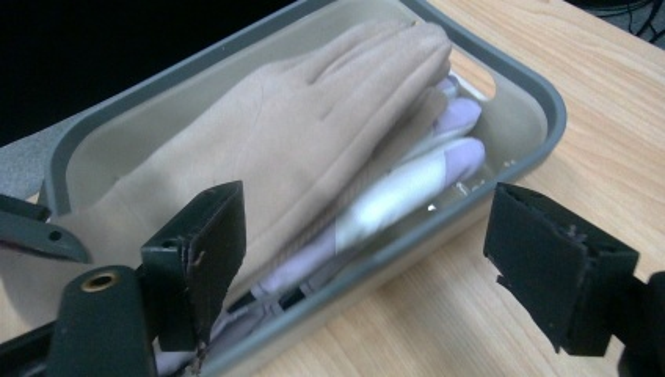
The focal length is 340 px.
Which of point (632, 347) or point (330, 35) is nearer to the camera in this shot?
point (632, 347)

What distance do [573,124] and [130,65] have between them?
1170 mm

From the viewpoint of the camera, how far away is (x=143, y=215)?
0.18 m

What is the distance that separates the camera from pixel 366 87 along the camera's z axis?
0.519ft

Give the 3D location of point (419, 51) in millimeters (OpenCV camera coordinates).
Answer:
(40, -63, 157)

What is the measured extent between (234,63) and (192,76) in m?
0.03

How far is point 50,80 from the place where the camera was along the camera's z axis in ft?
3.31

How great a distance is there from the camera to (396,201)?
17.0 cm

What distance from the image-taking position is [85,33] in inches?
36.79

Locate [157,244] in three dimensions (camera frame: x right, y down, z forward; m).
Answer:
(-0.033, 0.011, 0.064)

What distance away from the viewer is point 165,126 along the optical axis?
257 mm

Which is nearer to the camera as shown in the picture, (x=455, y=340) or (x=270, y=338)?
(x=270, y=338)

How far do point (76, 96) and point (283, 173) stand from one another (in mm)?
1234

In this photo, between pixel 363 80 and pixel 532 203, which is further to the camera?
pixel 363 80

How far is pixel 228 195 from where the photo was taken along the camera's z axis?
8.5 cm

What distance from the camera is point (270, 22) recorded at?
25.1 cm

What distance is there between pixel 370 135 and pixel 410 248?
55 millimetres

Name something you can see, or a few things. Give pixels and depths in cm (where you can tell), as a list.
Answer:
- pale lilac-white glove (408, 184): 17.2 cm
- grey-rimmed bin (485, 71)
